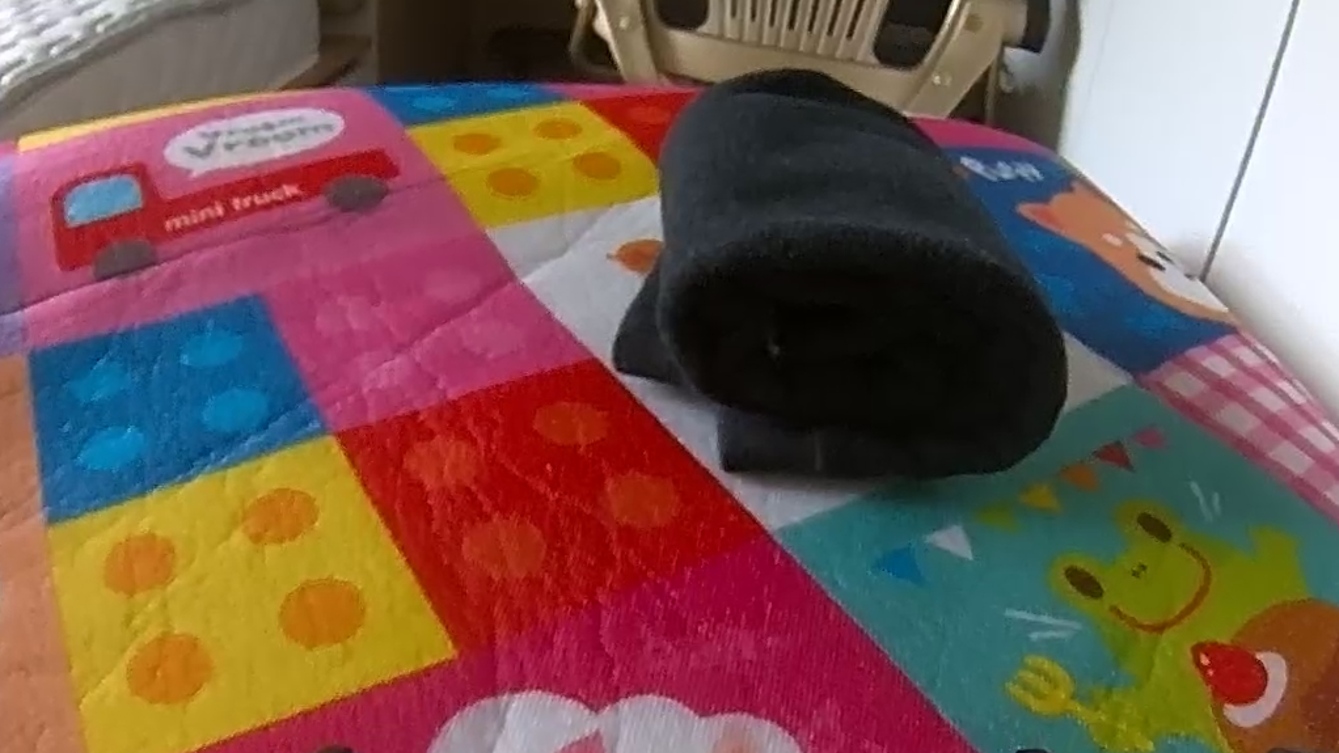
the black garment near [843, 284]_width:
117 mm
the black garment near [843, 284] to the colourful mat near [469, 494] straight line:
118 mm
